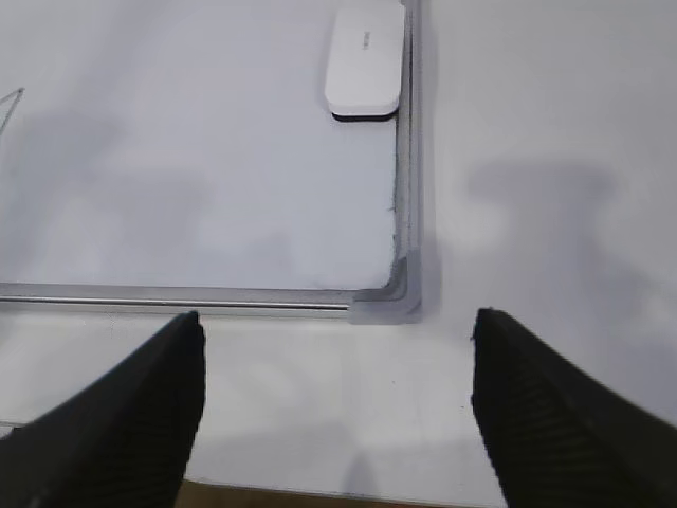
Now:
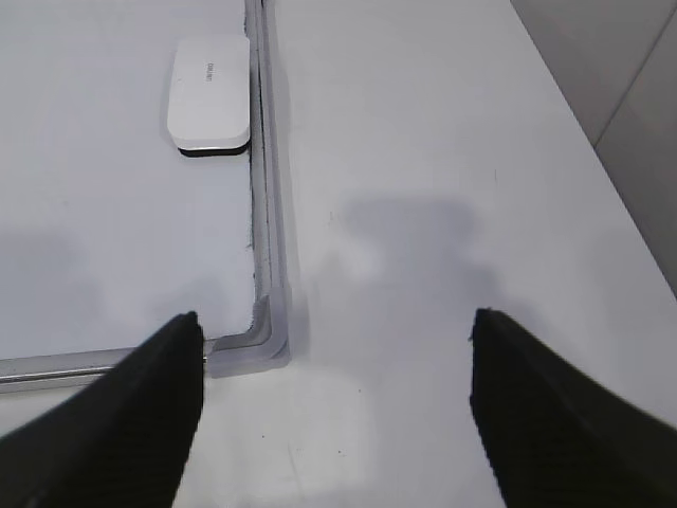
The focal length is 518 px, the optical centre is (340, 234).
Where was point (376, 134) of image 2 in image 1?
[525, 105]
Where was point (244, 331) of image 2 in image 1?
[382, 287]
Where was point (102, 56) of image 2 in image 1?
[268, 23]
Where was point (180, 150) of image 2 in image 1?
[333, 115]
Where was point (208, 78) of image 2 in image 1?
[365, 47]
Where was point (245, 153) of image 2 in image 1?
[393, 120]
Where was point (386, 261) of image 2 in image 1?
[524, 235]
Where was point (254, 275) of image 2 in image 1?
[394, 237]
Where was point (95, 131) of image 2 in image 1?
[261, 94]
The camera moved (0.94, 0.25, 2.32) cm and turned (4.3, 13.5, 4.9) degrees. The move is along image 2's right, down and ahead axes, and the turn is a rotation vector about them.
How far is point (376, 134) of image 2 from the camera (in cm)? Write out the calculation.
Match in image 1: (525, 105)
Lens distortion: small
Without the rotation = (525, 105) rotated by (-4.3, -13.5, -4.9) degrees = (385, 142)
Shift in x = 385 - 376 = 9 px, too small to triangulate
Estimated depth ≈ 44.1 cm
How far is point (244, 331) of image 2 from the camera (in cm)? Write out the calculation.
Match in image 1: (382, 287)
Lens distortion: small
Without the rotation = (382, 287) rotated by (-4.3, -13.5, -4.9) degrees = (265, 329)
Shift in x = 265 - 244 = 21 px
Pixels from centre = 265 - 340 = -75 px
Depth = (focal length · move right - pixels from centre · move ahead) / shift = (518 · 0.94 - (-75) · 2.32) / 21 = (486.92 - (-174)) / 21 = 660.92 / 21 = 31.5 cm
